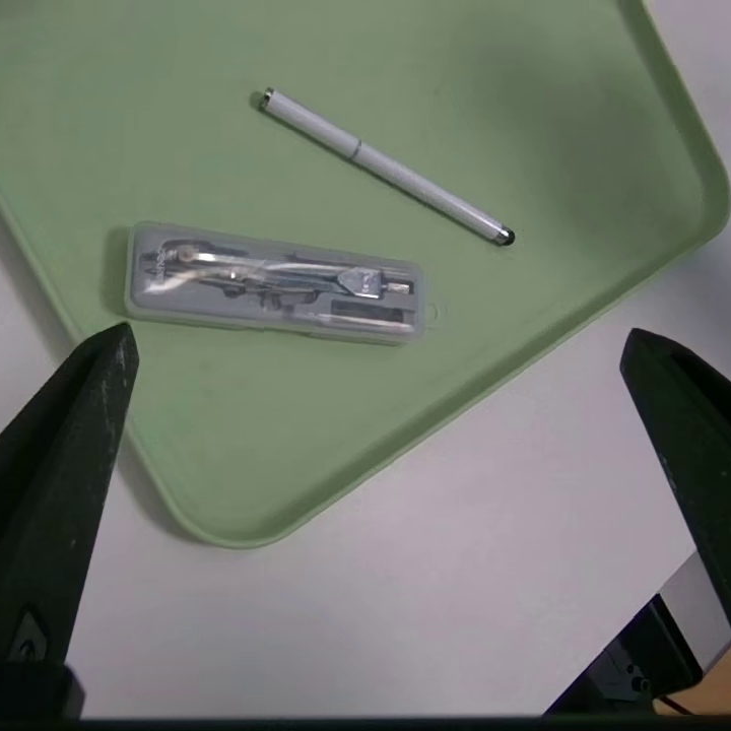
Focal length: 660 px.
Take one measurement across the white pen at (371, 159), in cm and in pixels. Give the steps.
Real size ≈ 13.7 cm
Endpoints: (263, 96), (512, 242)
Apparent size = √((512 − 263)² + (242 − 96)²) = 289 px
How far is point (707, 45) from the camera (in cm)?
42.7
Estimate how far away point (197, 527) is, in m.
0.24
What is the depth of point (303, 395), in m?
0.27
